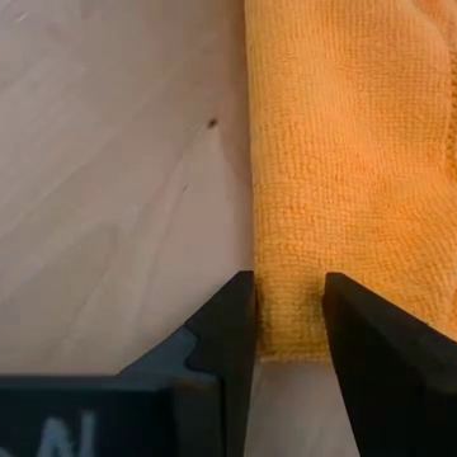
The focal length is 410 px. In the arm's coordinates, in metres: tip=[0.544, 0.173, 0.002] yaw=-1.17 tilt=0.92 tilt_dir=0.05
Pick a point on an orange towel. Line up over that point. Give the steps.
Orange towel: pixel (410, 165)
Going straight down, the gripper lands at: (284, 301)
Offset right in the image ≈ 0.052 m
Offset up in the image ≈ 0.056 m
Image right, in the arm's axes = (cos(yaw), sin(yaw)) = (cos(-1.17), sin(-1.17)) = (0.390, -0.921)
Image up, in the arm's axes = (-sin(yaw), cos(yaw)) = (0.921, 0.390)
Move = offset right × image right + offset up × image up = 0.052 × (0.390, -0.921) + 0.056 × (0.921, 0.390) = (0.072, -0.026) m
New position = tip + move = (0.544, 0.173) + (0.072, -0.026) = (0.616, 0.147) m
Distance to move = √(0.072² + (-0.026)²) = 0.077 m
Lined up to begin with (within 0.02 m)? 0.077 ≥ 0.02, so no
